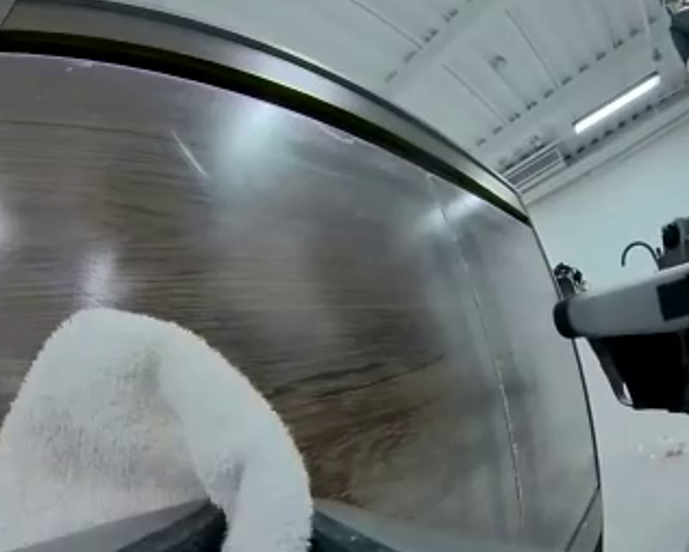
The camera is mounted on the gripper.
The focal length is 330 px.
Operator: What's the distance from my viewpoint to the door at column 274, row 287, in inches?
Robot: 6.3 inches
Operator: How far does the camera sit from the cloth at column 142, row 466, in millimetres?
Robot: 72 millimetres
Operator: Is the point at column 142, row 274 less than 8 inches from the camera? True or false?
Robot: True
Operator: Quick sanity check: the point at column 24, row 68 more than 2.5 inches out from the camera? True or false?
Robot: True
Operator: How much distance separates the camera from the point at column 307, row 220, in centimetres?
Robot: 19.7 centimetres
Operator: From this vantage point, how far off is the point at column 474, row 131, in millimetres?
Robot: 3972 millimetres
